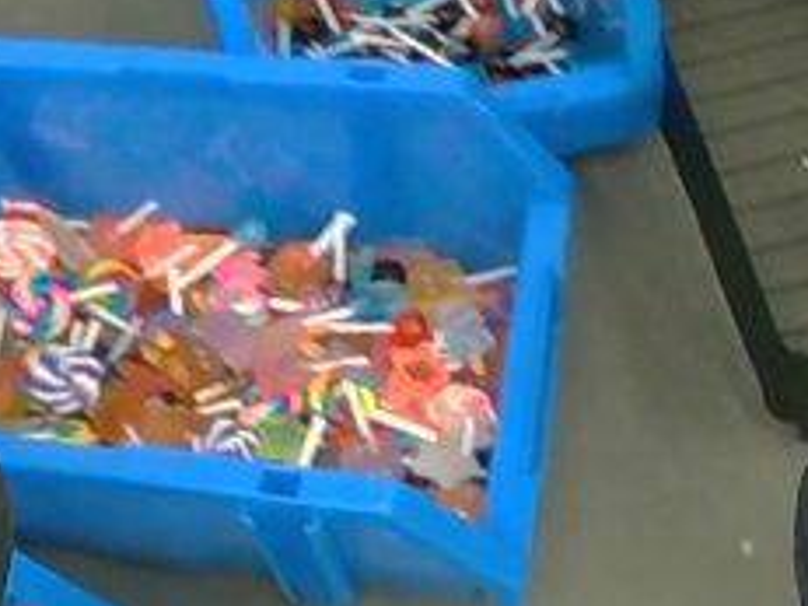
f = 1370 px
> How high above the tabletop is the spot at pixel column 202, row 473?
11.2 cm.
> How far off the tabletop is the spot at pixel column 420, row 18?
1.8 cm.
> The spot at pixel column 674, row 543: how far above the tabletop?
0.0 cm.
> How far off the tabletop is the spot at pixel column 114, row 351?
2.4 cm.
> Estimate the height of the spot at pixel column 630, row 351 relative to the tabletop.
0.0 cm.
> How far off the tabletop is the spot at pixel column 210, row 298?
2.6 cm.
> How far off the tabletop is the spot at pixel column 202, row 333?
2.7 cm.
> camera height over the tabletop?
45.7 cm.
